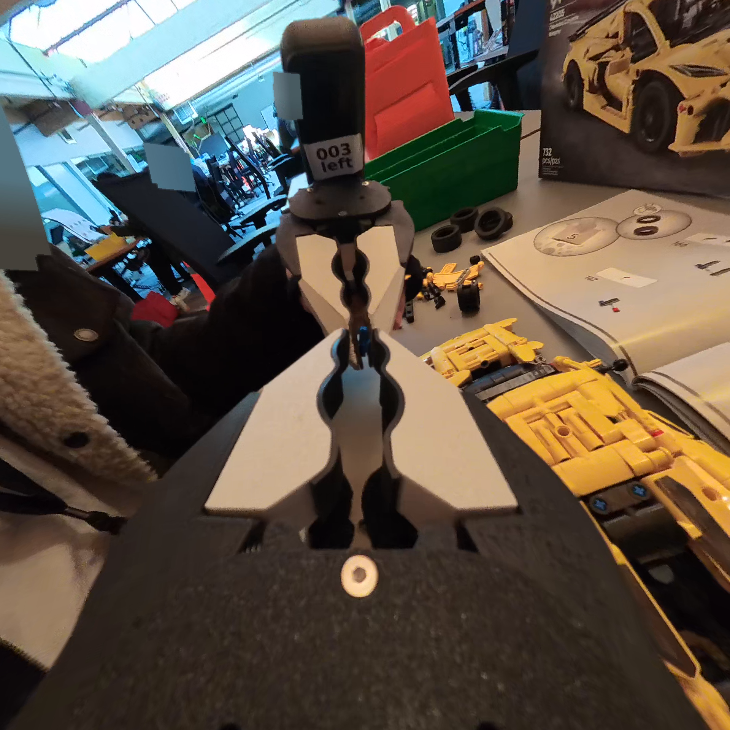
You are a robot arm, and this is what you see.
est. distance the loose tyres at pixel 470,227 to the point at 269,475 ... 51 centimeters
camera-to-blue pin at pixel 362,336 distance ... 15 centimeters
distance the blue pin at pixel 362,336 to the point at 97,241 ... 421 centimeters
closer one (the point at 574,93, the point at 358,660) ... the point at 358,660
more distant: the loose tyres at pixel 470,227 or the point at 269,475 ... the loose tyres at pixel 470,227
the point at 265,345 vs the point at 170,60 nearer ... the point at 265,345
sensor-to-point at 97,241 distance ... 312 centimeters
